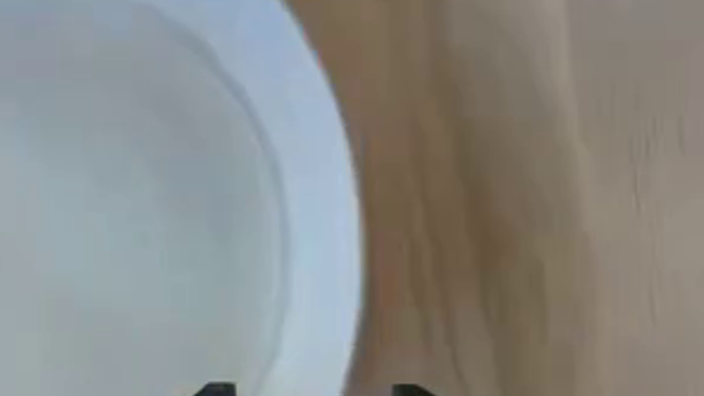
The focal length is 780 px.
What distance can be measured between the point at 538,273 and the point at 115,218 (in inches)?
4.48

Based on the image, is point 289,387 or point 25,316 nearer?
point 289,387

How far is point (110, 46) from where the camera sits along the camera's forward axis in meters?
0.218

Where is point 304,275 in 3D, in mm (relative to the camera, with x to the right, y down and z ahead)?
(-12, 19, 183)

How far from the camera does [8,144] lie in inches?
8.77

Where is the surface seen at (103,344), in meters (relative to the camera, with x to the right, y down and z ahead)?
(-0.071, 0.042, 0.211)

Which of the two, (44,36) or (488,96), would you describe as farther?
(44,36)

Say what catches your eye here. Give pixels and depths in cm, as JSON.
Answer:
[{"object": "cream plate", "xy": [10, 208], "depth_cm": 22.1}]

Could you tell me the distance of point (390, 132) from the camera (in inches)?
7.88

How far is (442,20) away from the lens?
0.200 m

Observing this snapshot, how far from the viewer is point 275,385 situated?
0.645 feet

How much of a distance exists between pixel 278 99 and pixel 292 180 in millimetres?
20

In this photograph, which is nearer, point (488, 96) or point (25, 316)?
point (488, 96)

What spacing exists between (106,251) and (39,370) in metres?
0.042

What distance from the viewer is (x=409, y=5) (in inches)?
7.96

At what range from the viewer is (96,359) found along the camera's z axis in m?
0.211

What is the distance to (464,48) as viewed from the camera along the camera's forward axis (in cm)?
19.8

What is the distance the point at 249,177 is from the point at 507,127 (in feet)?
0.217
